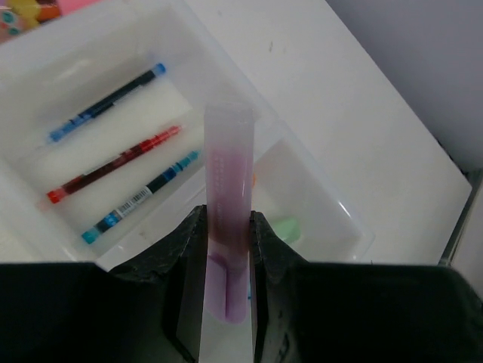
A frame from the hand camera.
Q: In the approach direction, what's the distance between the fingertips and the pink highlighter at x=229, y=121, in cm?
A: 1.7 cm
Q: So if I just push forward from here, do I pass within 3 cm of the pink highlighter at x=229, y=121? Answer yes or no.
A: no
